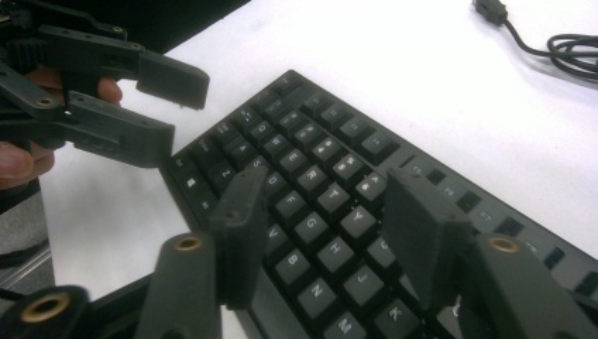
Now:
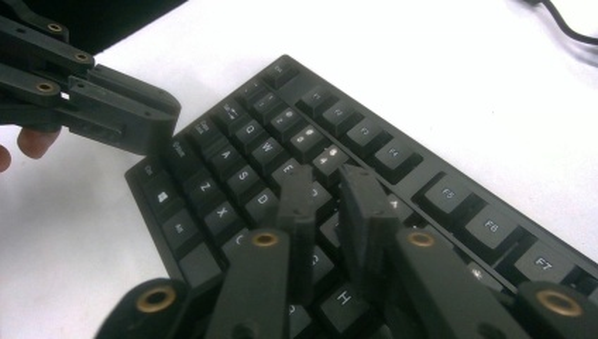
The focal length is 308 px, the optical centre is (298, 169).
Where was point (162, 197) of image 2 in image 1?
[191, 182]
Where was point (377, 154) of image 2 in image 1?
[363, 144]
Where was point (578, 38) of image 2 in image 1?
[531, 52]
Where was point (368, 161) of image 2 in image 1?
[357, 149]
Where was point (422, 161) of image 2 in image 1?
[399, 148]
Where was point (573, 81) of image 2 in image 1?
[526, 85]
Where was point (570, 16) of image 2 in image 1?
[527, 34]
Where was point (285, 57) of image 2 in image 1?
[291, 71]
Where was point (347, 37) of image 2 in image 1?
[344, 55]
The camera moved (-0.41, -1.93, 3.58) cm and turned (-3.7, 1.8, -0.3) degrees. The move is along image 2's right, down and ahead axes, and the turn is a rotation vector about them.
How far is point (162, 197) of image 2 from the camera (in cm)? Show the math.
Same point in image 1: (191, 182)
Lens distortion: small
Corrected for the turn = (191, 182) rotated by (3.7, -1.8, 0.3) degrees = (180, 162)
Parallax in y = 162 − 197 = -35 px
Pixels from centre = 162 − 169 = -7 px
Depth = (focal length × move down − pixels from centre × move ahead) ÷ parallax = (308 × (-1.93) − (-7) × 3.58) ÷ (-35) = (-594.44 − (-25.06)) ÷ (-35) = -569.38 ÷ (-35) = 16.3 cm
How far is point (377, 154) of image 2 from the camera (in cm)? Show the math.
Same point in image 1: (363, 144)
Lens distortion: small
Corrected for the turn = (363, 144) rotated by (3.7, -1.8, 0.3) degrees = (354, 124)
Parallax in y = 124 − 154 = -30 px
Pixels from centre = 124 − 169 = -45 px
Depth = (focal length × move down − pixels from centre × move ahead) ÷ parallax = (308 × (-1.93) − (-45) × 3.58) ÷ (-30) = (-594.44 − (-161.1)) ÷ (-30) = -433.34 ÷ (-30) = 14.4 cm
